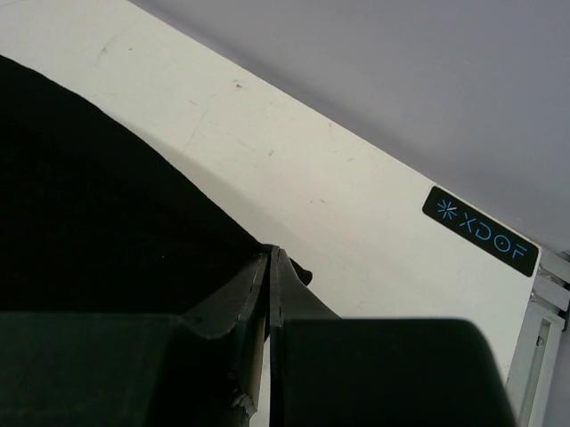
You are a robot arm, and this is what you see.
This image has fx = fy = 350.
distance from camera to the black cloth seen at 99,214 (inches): 9.6
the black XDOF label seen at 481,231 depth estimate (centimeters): 31.5
